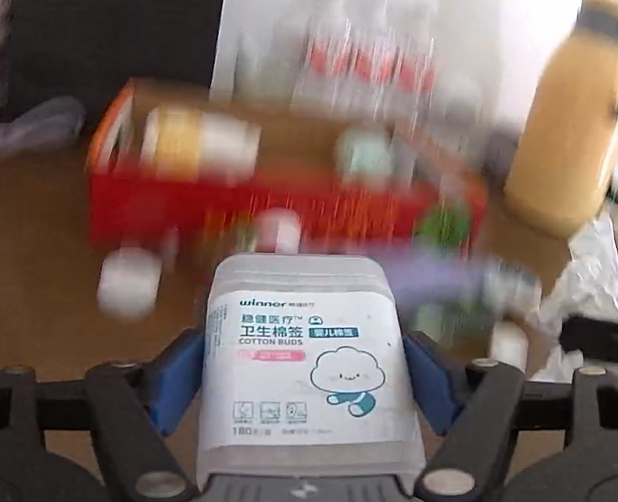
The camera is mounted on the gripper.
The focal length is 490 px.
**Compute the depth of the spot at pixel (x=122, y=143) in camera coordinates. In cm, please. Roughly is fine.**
I'd say 45 cm.

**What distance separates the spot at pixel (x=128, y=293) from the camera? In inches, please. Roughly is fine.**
Estimated at 12 in.

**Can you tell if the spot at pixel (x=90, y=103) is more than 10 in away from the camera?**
Yes

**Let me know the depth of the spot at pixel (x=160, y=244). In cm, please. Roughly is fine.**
I'd estimate 36 cm.

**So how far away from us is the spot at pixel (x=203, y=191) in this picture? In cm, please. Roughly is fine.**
Close to 35 cm.

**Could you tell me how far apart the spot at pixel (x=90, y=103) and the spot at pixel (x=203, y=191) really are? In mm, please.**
Estimated: 273 mm.

